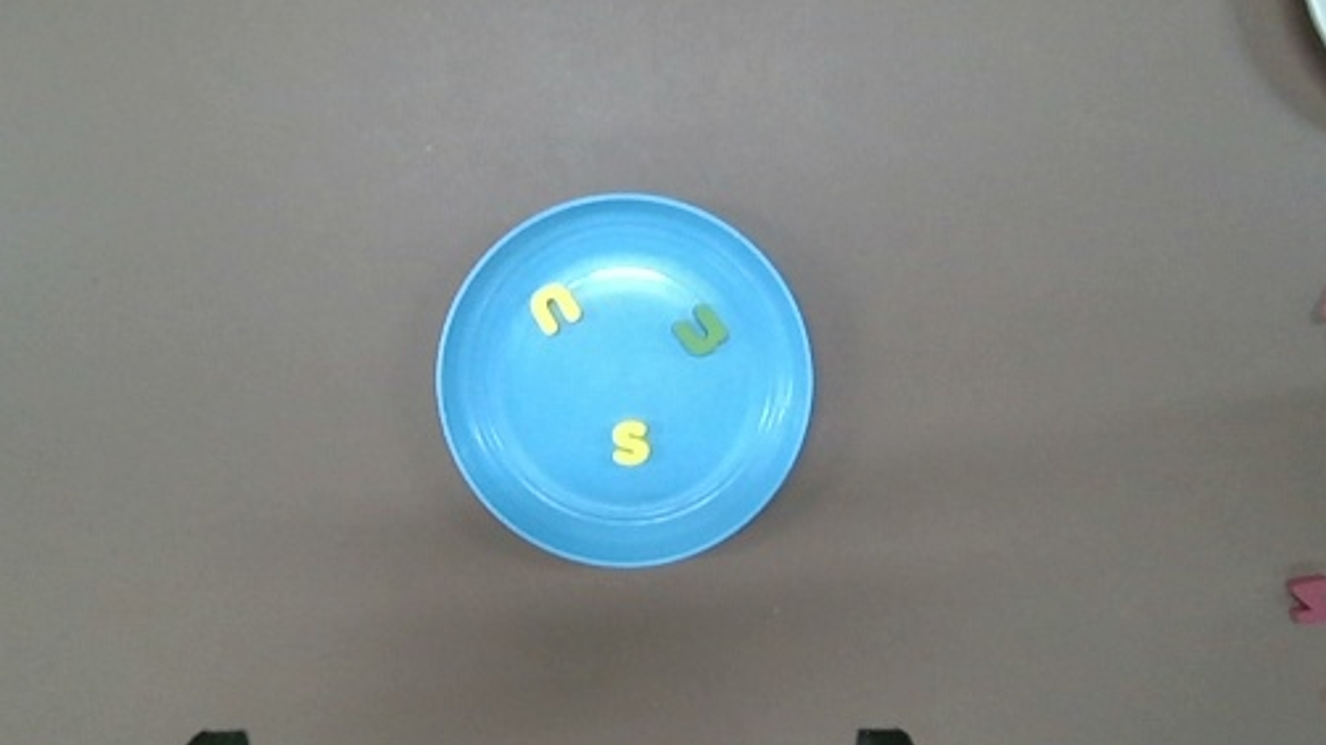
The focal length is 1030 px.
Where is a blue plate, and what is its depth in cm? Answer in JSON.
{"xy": [537, 434], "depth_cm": 55.8}
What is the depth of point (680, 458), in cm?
55.7
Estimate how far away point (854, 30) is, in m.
0.540
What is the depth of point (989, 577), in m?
0.568
